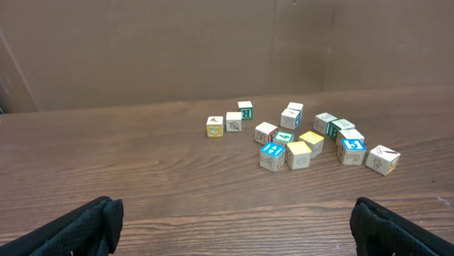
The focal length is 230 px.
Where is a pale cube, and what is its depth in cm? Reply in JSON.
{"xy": [299, 153], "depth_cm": 35.2}
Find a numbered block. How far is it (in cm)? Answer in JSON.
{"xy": [311, 138], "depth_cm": 38.6}
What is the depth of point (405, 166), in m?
0.362
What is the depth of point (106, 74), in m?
0.604
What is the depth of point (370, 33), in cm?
57.3
